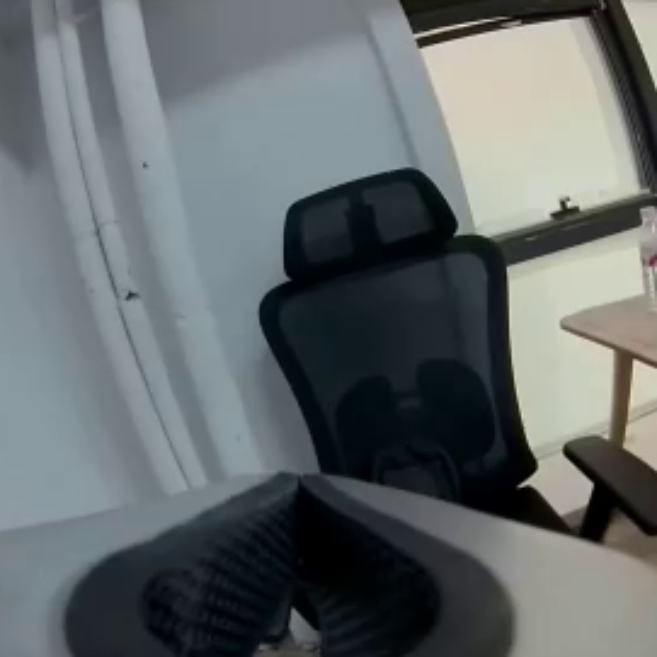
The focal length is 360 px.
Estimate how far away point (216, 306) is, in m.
0.935
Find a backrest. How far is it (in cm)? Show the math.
Location: (386, 333)
Opposite edges: (279, 362), (507, 327)
Span in pixels = sqrt((507 - 279)**2 + (362 - 327)**2) = 231 px
Real span ~ 48.7 cm
Distance = focal length * real span / span in pixels = 360 * 48.7 / 231 = 75.9 cm
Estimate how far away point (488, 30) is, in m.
1.010
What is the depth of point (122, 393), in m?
0.754
